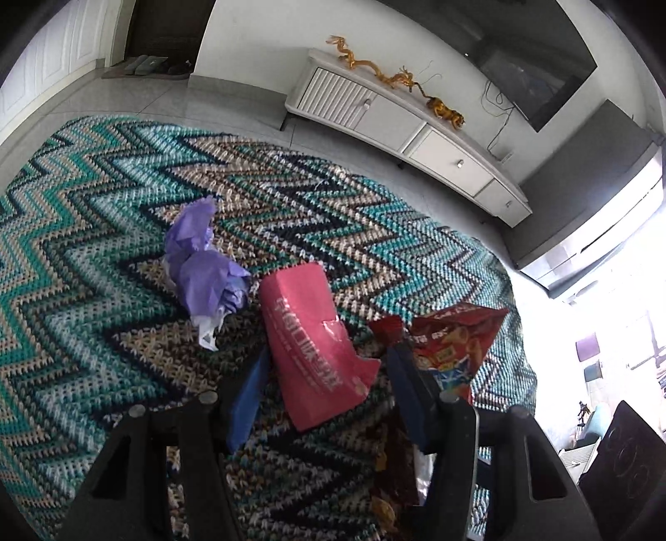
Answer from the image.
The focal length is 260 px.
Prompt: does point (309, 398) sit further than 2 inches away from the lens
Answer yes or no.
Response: Yes.

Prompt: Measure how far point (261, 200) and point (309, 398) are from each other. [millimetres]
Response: 131 millimetres.

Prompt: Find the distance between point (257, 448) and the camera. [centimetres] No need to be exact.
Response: 10 centimetres.

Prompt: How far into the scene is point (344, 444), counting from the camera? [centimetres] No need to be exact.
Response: 12 centimetres.

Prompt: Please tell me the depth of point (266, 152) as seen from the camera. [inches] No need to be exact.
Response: 8 inches.

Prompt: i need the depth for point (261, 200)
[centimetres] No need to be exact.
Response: 17 centimetres.

